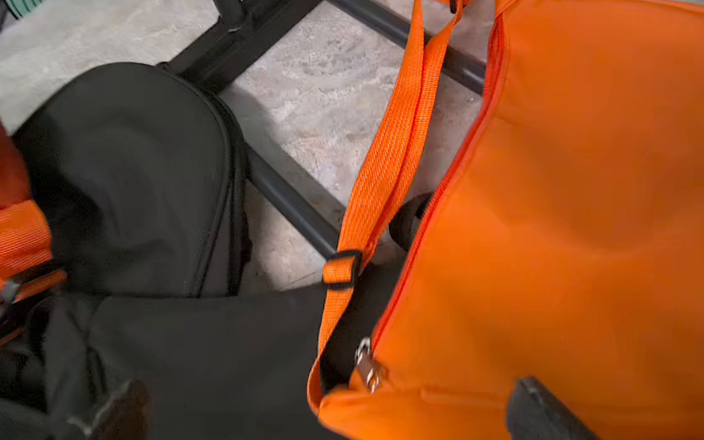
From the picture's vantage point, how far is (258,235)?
31.7cm

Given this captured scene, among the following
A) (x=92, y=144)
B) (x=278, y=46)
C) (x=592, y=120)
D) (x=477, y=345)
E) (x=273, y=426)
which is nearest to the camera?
(x=477, y=345)

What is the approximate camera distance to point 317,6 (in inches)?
15.89

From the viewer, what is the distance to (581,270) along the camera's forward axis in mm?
213

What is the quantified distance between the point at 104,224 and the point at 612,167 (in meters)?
0.323

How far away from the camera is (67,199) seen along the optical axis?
309mm

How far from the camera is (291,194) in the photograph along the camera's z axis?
0.299 metres

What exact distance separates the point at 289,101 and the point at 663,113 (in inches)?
10.25

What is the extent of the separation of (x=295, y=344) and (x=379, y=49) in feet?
0.822

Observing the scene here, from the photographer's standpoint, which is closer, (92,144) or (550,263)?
(550,263)

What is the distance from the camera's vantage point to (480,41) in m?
0.362

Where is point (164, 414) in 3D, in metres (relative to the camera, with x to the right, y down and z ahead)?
(-0.100, 0.094, 0.234)

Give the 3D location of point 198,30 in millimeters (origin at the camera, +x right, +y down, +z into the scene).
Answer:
(-160, -186, 416)

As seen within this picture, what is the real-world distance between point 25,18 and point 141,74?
279 mm

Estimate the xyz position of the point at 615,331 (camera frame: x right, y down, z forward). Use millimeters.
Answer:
(113, 43, 205)

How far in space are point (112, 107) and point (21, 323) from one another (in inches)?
6.16

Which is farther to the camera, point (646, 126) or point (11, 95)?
point (11, 95)

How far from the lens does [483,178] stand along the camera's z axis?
235mm

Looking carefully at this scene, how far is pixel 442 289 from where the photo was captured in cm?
21.9

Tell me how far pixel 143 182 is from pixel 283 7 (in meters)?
0.199

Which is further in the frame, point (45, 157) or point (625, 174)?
point (45, 157)

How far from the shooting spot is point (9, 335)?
25.3cm

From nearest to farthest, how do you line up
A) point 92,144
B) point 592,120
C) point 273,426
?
point 273,426
point 592,120
point 92,144
